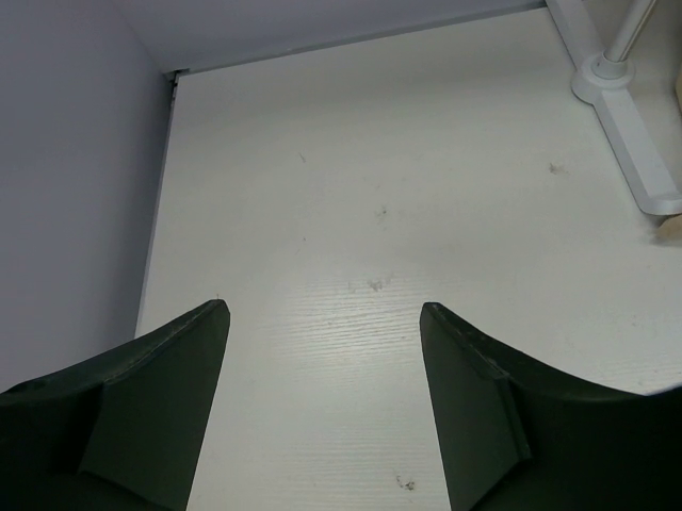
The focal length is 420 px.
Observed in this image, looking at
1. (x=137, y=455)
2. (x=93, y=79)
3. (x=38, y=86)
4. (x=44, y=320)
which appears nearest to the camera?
(x=137, y=455)

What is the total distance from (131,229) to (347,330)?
314 millimetres

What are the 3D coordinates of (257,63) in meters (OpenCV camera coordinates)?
(-0.117, -0.296, 0.615)

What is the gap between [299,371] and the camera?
16.42 inches

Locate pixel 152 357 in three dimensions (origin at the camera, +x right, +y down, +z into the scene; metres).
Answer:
(-0.041, 0.021, 0.092)

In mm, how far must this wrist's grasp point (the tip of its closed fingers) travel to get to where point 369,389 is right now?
272

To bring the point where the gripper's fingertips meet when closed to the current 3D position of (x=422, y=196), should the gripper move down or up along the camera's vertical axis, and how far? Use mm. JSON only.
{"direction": "up", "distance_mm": 91}

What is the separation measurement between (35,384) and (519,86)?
1.858 feet

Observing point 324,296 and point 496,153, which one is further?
point 496,153

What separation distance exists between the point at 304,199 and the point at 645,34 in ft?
1.517

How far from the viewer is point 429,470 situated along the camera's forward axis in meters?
0.360

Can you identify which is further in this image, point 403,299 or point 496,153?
point 496,153

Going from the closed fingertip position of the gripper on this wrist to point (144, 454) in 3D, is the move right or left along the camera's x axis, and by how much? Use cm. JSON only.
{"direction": "left", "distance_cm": 3.5}

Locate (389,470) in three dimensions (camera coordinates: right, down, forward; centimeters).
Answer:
(4.7, 18.4, 36.6)

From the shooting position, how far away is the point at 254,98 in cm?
58.5

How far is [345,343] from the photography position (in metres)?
0.420

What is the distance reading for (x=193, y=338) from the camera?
116 mm

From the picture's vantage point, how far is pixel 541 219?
0.432m

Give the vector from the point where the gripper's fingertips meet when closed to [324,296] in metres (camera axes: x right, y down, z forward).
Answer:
(-0.007, 0.020, 0.295)

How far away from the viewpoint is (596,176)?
440 millimetres

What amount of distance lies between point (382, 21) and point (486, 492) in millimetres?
646

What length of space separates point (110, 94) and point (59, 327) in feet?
0.990

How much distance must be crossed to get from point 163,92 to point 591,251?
63.0cm

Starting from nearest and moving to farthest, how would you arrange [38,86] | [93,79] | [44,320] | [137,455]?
1. [137,455]
2. [44,320]
3. [38,86]
4. [93,79]

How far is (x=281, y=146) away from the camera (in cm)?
53.9

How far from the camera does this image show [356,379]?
0.403 metres

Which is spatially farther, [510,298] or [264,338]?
[264,338]
